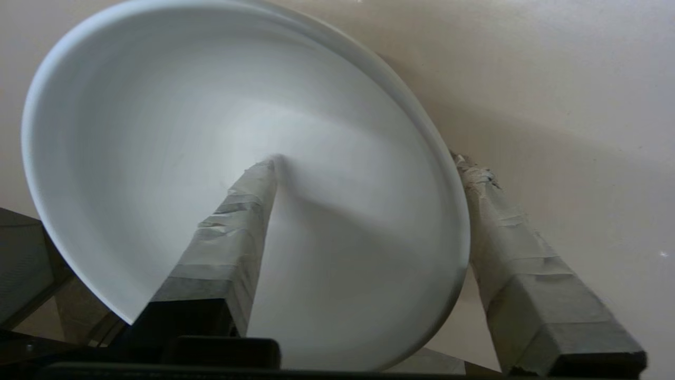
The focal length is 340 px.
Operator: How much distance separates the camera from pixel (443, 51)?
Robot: Seen from the camera, pixel (443, 51) lies at a depth of 5.8 inches.
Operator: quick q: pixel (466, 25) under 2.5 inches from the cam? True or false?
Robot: False.
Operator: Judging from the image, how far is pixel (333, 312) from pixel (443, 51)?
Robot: Pixel (333, 312) and pixel (443, 51) sit about 4.9 inches from each other.
